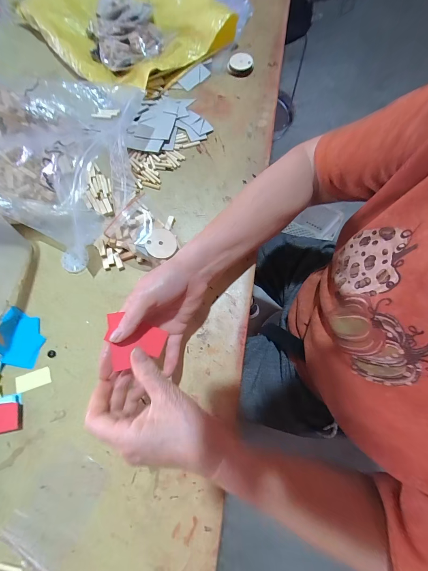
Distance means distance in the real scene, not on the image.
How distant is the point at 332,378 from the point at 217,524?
211 mm

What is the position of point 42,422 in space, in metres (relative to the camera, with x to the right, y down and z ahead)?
(-0.219, 0.175, 0.315)

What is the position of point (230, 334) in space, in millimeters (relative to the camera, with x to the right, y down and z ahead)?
(23, 66, 334)

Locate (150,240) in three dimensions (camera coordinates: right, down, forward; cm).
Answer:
(-8.5, -6.0, 33.2)

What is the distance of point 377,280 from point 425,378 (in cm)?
10.8

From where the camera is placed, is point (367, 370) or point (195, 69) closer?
point (367, 370)

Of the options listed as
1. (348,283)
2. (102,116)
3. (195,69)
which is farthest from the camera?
(195,69)

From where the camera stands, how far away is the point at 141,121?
1.392ft

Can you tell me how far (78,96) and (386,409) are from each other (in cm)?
53.8

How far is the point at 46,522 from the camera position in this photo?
0.285 metres

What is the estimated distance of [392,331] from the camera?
23.4cm

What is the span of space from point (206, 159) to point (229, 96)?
0.151m

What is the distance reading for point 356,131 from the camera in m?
0.282

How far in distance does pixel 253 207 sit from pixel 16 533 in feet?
1.547

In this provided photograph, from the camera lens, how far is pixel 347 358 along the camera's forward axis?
0.936 feet

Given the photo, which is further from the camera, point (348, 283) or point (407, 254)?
point (348, 283)

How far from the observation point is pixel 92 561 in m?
0.275

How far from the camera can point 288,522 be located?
9.11 inches

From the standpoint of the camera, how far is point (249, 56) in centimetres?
47.4

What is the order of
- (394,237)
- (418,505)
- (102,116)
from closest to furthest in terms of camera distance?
1. (418,505)
2. (394,237)
3. (102,116)

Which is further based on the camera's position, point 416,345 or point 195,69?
point 195,69

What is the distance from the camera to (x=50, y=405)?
32.0 cm
